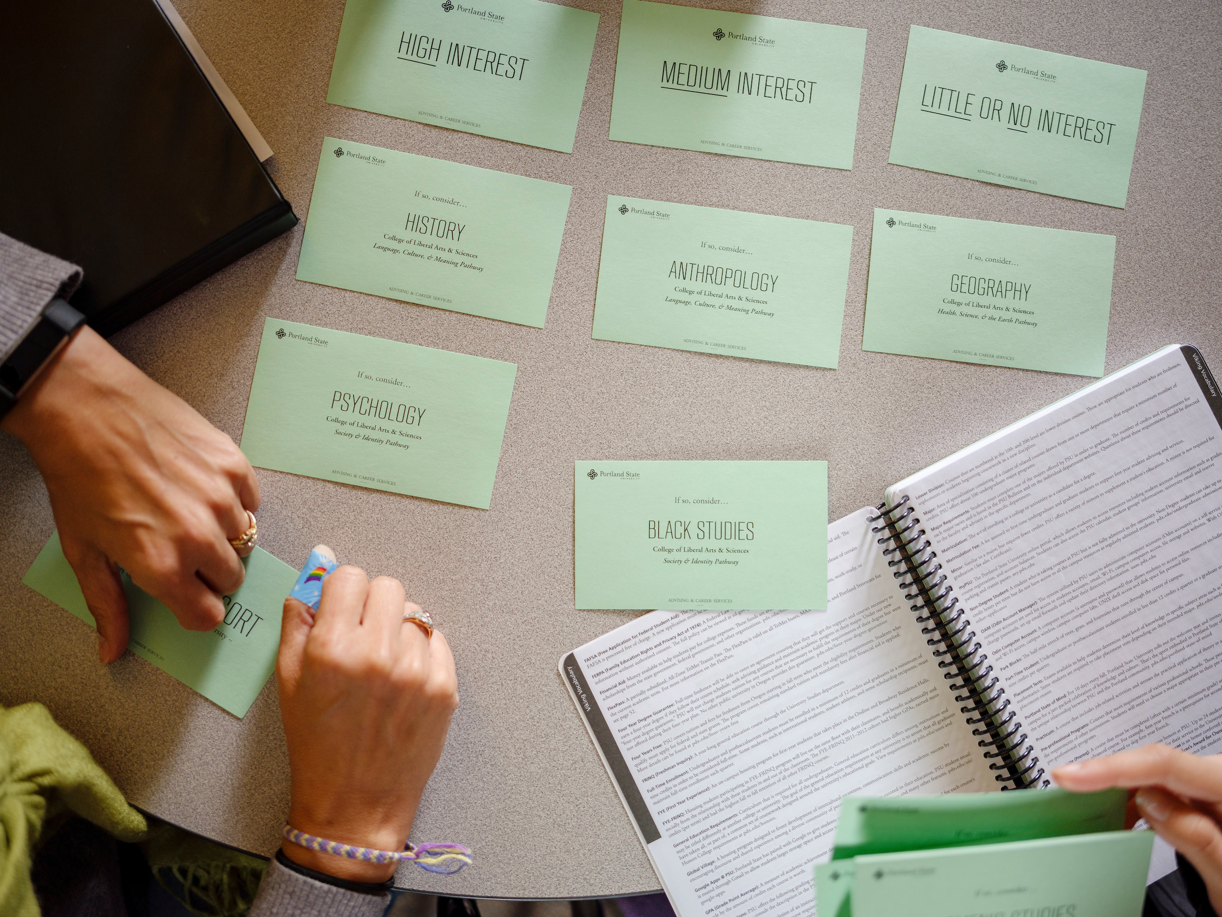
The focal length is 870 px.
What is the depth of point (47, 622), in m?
0.404
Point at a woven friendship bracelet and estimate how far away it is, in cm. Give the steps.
Position in the image: (411, 854)
Endpoints: (286, 839), (472, 861)
Size in the image = √((472 − 286)² + (861 − 839)²) = 187 px
Real size ≈ 8.6 cm
Distance from the camera = focal length × real size / size in the image = 870 × 8.6 / 187 = 40.0 cm
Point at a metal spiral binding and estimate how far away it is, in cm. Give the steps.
Position in the image: (954, 647)
Endpoints: (884, 503), (1028, 786)
Size in the image = √((1028 − 884)² + (786 − 503)²) = 318 px
Real size ≈ 15.4 cm
Distance from the camera = focal length × real size / size in the image = 870 × 15.4 / 318 = 42.1 cm
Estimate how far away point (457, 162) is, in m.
0.423
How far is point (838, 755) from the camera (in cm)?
41.1
